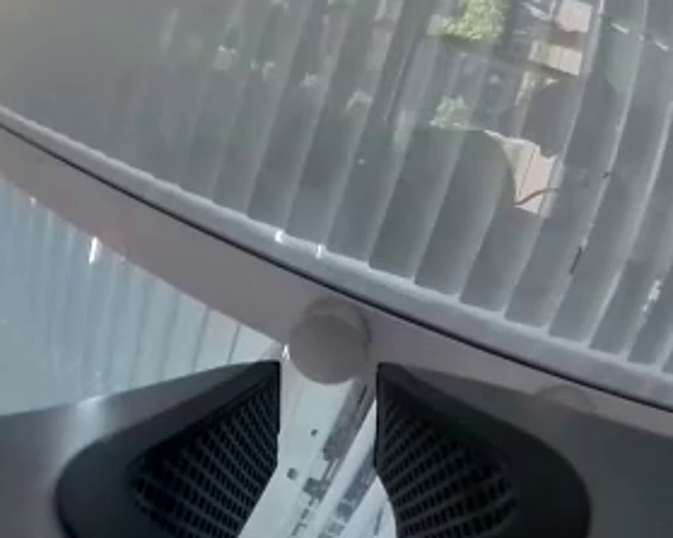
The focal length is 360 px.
Which of the point at [411, 346] or the point at [201, 519] is the shorter distance from the camera? the point at [201, 519]
Give me the range from the camera to the point at [396, 408]. 9.5 centimeters
How far is the point at [211, 481] from where the picture was taken? 7.8 centimeters
The point at [8, 15] and the point at [411, 346]: distance? 33.5 centimeters
What's the length of the vector from the point at [396, 408] to the point at [211, 481]? 4.9 centimeters
Which one is closer up, the point at [8, 15] or the point at [242, 404]? the point at [242, 404]
Tell me how far into the scene the point at [213, 452] sits, measured from the camera. 7.8 centimeters
